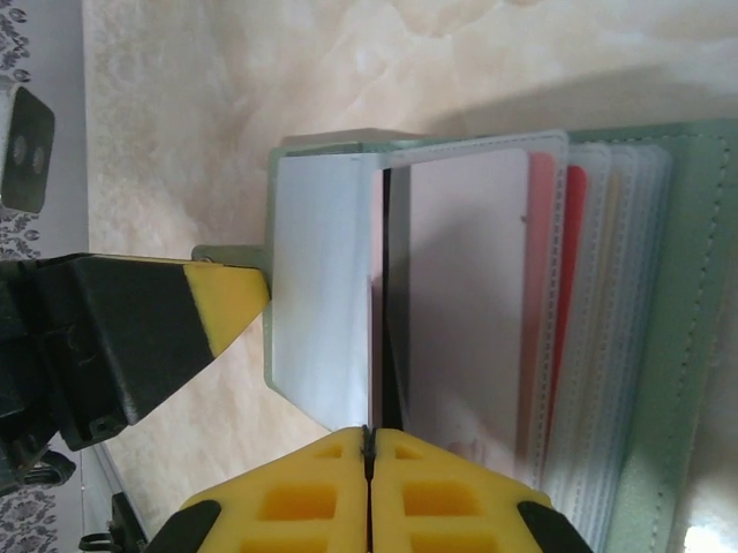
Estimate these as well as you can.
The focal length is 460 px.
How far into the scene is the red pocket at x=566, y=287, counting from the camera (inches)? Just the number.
3.5

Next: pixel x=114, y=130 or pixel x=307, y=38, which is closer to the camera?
pixel x=307, y=38

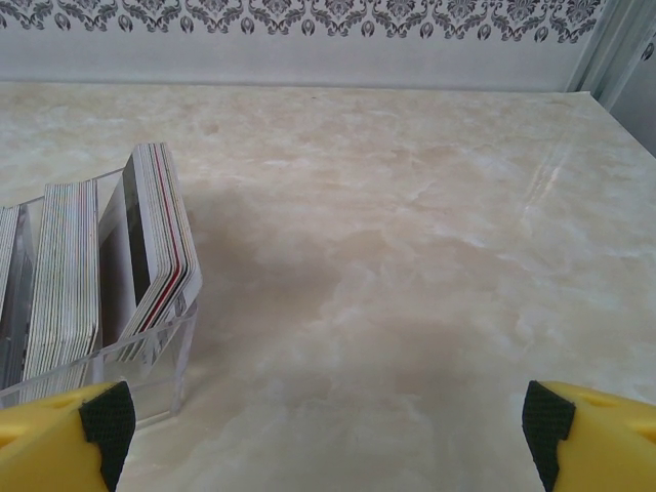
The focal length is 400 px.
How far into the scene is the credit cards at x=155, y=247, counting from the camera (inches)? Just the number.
5.7

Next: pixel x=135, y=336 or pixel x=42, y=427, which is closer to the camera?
pixel x=42, y=427

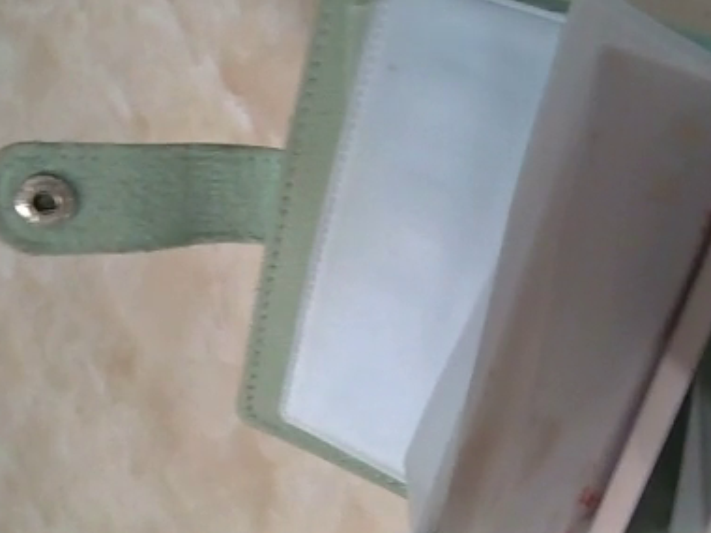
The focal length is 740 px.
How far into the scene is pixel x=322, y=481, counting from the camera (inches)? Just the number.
7.8

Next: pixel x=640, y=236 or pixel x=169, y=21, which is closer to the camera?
pixel x=640, y=236

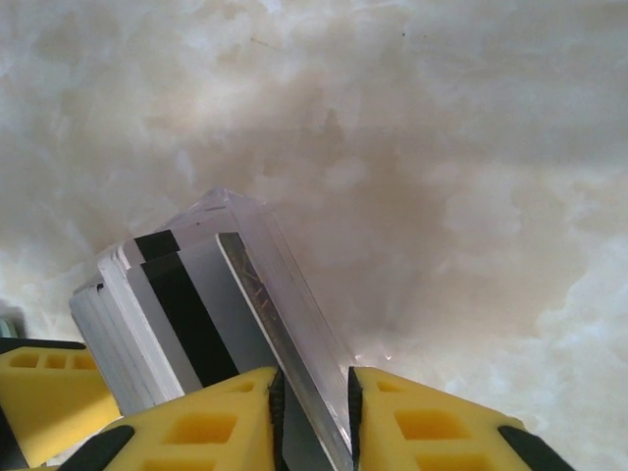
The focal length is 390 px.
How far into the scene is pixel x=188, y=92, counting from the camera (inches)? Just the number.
7.0

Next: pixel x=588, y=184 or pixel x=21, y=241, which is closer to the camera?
pixel x=588, y=184

